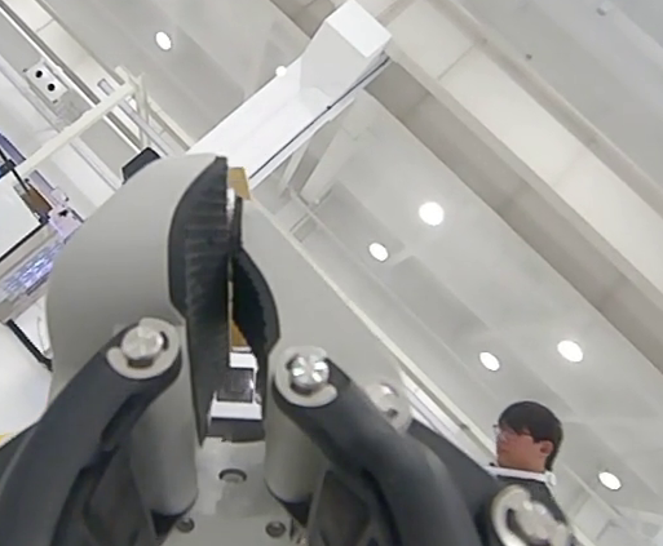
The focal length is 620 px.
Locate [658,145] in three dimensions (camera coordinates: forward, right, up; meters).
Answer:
(3.534, 1.787, 0.704)

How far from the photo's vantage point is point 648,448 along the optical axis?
5.437 metres

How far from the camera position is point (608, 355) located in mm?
4944

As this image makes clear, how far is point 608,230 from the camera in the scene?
3.768 metres

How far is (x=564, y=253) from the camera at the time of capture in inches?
175.39

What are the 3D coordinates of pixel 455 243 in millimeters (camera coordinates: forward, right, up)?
(5153, 990, 247)

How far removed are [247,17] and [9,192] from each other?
2320mm

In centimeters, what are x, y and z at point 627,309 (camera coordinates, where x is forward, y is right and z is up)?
(443.3, 198.1, -23.5)

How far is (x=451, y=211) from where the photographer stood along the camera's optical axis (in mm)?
4902

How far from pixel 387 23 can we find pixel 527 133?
1.058 metres

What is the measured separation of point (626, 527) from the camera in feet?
21.312

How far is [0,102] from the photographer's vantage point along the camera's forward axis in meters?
5.605

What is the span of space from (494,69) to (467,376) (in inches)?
144.46

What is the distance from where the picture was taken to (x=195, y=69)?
574.6 cm

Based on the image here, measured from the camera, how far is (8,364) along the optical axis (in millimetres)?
5009
